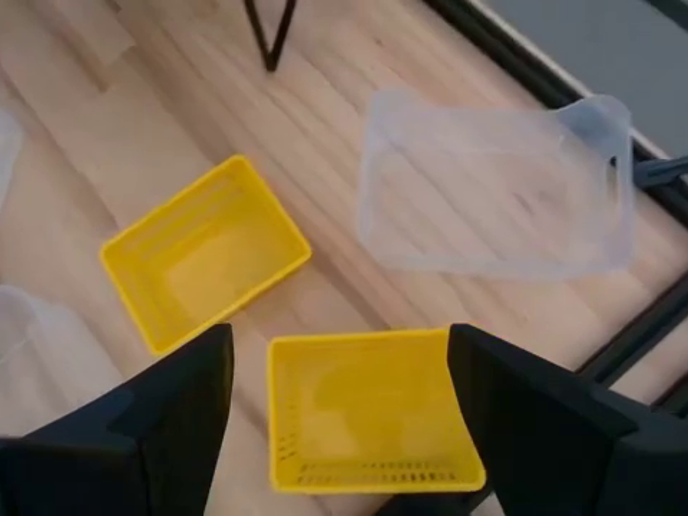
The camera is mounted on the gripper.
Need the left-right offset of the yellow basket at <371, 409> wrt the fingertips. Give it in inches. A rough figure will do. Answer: Close to 2 inches to the right.
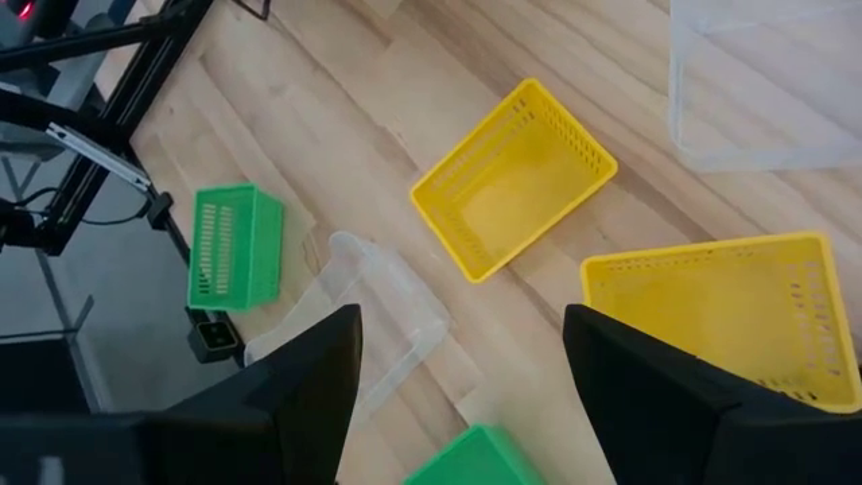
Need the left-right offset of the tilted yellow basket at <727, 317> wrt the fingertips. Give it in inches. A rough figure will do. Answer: Close to 9 inches to the right.
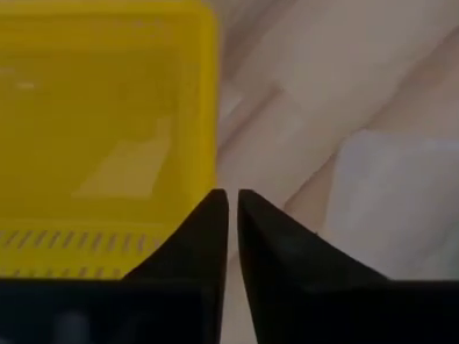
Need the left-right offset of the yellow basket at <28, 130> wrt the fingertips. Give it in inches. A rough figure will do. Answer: Close to 6 inches to the left.
